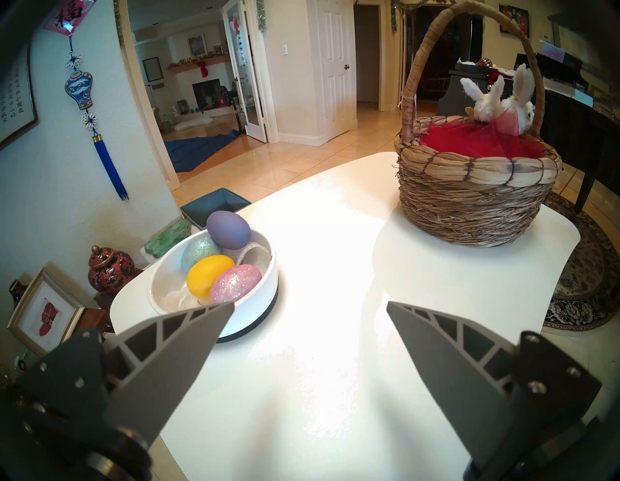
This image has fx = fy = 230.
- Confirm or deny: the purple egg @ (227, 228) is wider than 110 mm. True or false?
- False
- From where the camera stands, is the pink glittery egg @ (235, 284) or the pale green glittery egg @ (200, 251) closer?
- The pink glittery egg
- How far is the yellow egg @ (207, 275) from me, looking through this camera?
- About 23.2 cm
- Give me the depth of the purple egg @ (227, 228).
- About 25.1 cm
